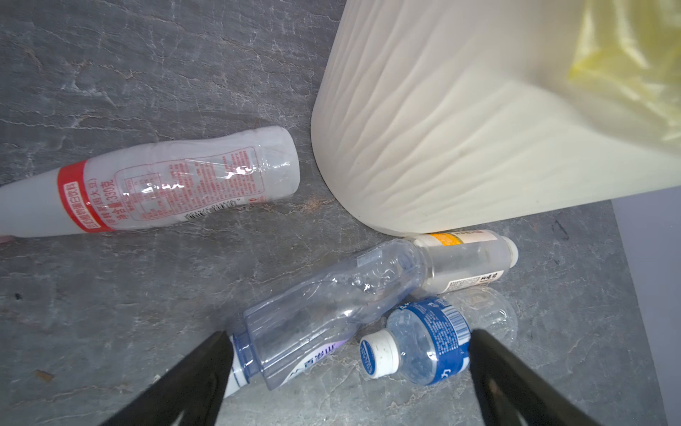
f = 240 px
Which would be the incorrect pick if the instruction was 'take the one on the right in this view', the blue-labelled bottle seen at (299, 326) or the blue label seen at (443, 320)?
The blue-labelled bottle

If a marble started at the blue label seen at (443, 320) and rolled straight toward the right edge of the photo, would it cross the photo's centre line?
No

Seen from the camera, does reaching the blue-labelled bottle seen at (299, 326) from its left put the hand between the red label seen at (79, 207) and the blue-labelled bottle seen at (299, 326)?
Yes

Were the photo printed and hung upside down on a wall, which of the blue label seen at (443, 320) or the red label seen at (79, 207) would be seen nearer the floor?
The red label

